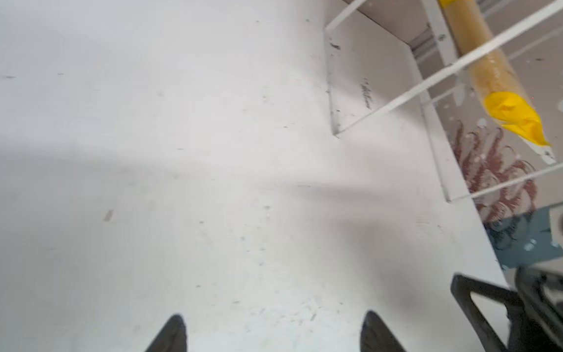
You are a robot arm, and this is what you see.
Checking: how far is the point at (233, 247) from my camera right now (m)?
about 0.274 metres
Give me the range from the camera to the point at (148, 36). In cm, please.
about 28.7 centimetres
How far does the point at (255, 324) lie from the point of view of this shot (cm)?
about 26.4 centimetres
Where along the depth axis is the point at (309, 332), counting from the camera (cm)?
about 29.7 centimetres
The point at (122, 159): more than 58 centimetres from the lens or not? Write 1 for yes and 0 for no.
0
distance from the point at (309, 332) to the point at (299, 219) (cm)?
about 9.2 centimetres
